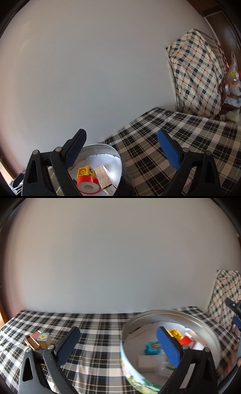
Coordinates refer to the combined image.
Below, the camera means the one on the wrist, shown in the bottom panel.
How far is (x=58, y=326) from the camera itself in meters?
0.28

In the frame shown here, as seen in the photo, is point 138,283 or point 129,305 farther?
point 129,305

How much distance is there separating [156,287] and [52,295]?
0.47 m

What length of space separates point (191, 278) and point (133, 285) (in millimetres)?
335

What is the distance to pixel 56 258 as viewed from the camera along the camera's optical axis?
0.29m

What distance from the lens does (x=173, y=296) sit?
39.0 centimetres

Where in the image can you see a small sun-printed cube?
[42, 337]

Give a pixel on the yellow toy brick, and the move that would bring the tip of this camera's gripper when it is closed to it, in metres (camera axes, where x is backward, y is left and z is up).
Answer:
(174, 332), offset (-0.066, -0.148, -0.047)

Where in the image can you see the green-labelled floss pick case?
(169,366)

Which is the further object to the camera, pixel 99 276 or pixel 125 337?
pixel 99 276

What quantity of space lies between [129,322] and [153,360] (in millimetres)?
114

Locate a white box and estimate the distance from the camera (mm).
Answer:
[147, 362], 141 mm

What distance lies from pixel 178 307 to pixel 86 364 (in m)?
0.48

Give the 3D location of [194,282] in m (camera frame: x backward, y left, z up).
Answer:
(-0.370, -0.429, 0.104)

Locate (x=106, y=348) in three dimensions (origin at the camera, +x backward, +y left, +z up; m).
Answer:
(-0.215, 0.030, -0.122)

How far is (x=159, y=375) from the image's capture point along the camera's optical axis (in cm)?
12.7

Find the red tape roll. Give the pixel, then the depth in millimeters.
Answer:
(186, 340), 148 millimeters

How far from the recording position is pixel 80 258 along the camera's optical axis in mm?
308

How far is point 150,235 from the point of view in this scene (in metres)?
0.28

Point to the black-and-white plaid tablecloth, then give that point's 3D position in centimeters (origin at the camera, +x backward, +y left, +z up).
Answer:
(98, 333), at (-26.7, 6.1, -10.1)

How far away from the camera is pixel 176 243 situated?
293 millimetres

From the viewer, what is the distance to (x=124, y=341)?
0.717 ft

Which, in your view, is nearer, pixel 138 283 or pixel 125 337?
pixel 125 337
